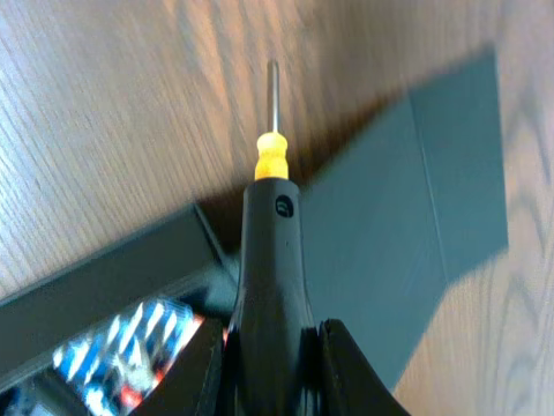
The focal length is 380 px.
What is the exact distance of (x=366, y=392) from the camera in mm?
60

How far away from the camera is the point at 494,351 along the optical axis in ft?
1.422

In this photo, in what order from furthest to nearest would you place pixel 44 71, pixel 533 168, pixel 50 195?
pixel 533 168
pixel 50 195
pixel 44 71

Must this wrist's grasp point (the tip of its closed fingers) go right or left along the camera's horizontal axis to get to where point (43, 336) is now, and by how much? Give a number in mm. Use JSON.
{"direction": "left", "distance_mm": 101}

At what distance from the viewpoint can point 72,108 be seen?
0.626ft

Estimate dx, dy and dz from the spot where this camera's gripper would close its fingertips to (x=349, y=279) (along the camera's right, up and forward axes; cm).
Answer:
(4.5, -1.0, 13.8)

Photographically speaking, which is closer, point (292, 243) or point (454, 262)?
point (292, 243)

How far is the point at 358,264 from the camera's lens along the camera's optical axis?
0.239 meters

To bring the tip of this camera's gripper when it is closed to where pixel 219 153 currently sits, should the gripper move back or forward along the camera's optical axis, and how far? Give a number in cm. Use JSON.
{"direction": "forward", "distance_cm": 13.2}

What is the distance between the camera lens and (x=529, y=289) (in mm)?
410

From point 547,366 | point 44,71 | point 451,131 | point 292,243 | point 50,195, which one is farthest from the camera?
point 547,366

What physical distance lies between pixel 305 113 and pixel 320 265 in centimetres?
9.6

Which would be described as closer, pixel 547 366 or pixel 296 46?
pixel 296 46

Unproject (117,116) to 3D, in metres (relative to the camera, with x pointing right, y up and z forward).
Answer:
(-0.085, 0.049, 0.199)

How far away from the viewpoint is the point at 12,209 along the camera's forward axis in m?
0.199

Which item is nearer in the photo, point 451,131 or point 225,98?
point 225,98

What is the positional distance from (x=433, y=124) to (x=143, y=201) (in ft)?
0.691

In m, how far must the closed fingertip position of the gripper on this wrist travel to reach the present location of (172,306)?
0.148

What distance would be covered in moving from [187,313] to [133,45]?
156 mm

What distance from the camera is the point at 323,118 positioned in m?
0.243

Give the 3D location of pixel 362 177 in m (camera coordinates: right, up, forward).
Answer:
(0.053, 0.019, 0.229)

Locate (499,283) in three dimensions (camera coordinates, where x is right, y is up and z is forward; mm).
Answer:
(230, -78, 384)

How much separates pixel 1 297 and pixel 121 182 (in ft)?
0.314

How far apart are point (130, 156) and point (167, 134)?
0.024 meters

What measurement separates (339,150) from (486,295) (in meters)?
0.251

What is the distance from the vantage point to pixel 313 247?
0.202 metres

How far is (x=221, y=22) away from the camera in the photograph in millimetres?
200
